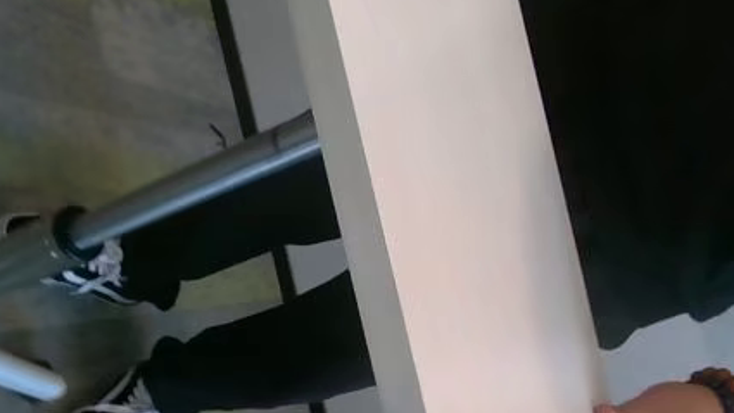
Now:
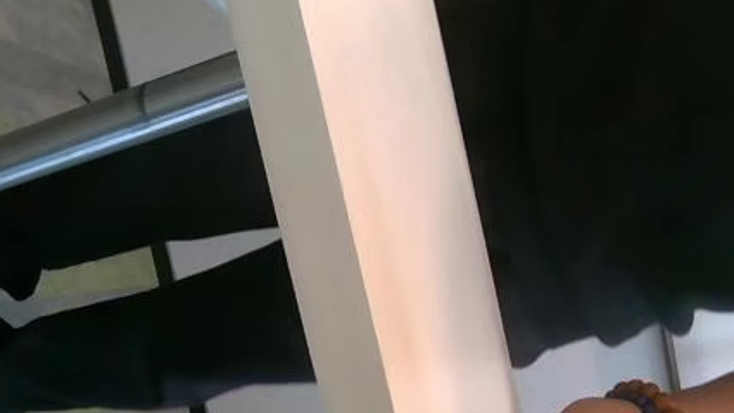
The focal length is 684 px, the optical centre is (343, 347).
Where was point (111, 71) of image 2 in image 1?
[238, 105]
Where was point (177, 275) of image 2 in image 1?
[297, 291]
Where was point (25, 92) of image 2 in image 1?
[164, 129]
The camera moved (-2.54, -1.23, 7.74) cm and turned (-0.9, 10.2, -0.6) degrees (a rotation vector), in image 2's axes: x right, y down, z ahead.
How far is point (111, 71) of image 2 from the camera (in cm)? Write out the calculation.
In image 1: (238, 105)
Lens distortion: small
Corrected for the turn = (238, 105) rotated by (0.9, -10.2, 0.6) degrees = (110, 80)
Disparity in y = 80 - 71 = 9 px, too small to triangulate
Depth by eye ≈ 146.2 cm
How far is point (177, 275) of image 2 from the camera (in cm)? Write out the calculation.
In image 1: (297, 291)
Lens distortion: small
Corrected for the turn = (297, 291) rotated by (0.9, -10.2, 0.6) degrees = (172, 277)
Disparity in x = 172 - 177 = -5 px, too small to triangulate
Depth by eye ≈ 152.3 cm
